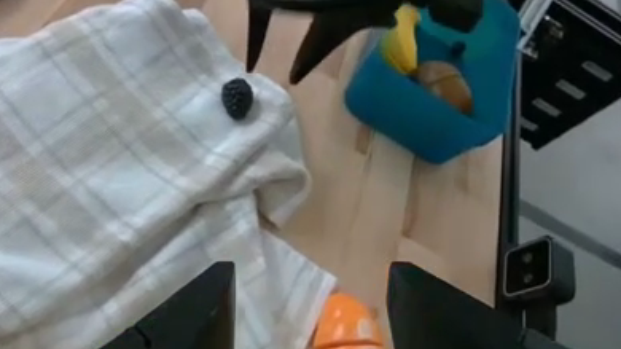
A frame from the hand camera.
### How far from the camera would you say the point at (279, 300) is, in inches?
13.1 in

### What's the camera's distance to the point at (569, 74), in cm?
75.7 cm

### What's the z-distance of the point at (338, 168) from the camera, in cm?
41.9 cm

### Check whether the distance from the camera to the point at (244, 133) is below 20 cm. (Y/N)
N

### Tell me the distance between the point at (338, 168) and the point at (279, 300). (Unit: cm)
13.0 cm

